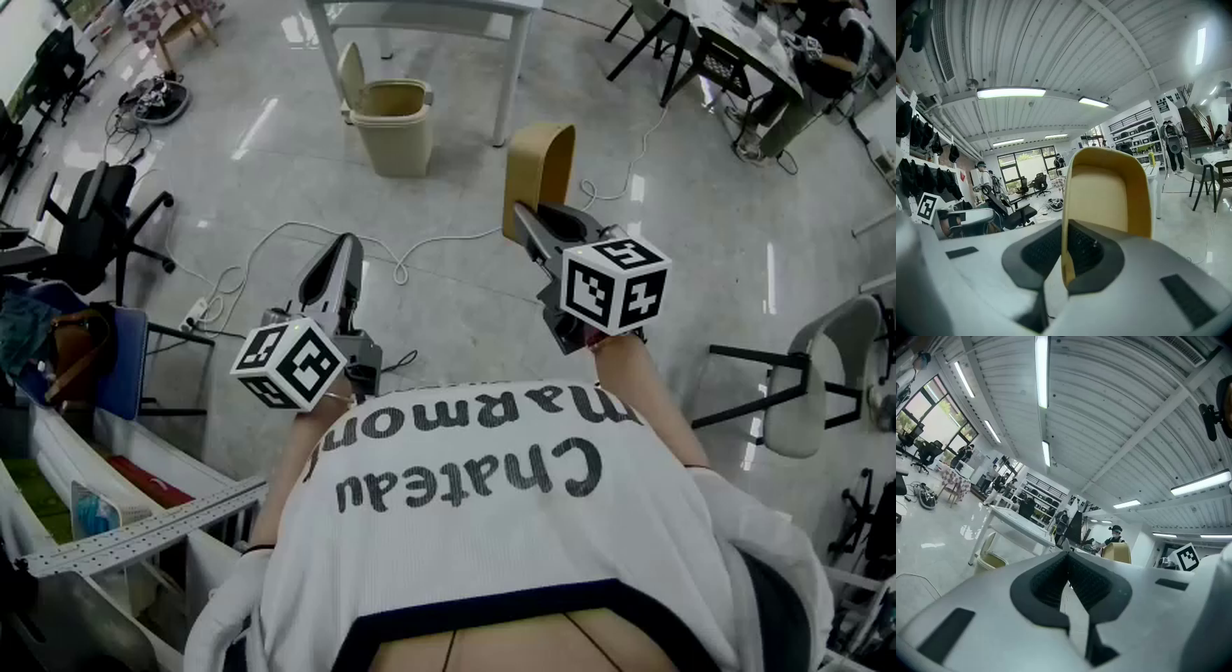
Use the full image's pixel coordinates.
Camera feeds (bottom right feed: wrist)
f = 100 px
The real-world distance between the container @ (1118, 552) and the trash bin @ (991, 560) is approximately 1.11 m.
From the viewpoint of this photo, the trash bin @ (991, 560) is 0.78 m away.
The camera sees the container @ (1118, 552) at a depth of 0.24 m.
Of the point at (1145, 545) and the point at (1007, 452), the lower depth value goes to the point at (1145, 545).
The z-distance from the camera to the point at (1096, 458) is 2.49 m.
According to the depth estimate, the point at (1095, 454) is 2.38 m from the camera.
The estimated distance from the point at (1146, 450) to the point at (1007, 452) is 5.67 m.
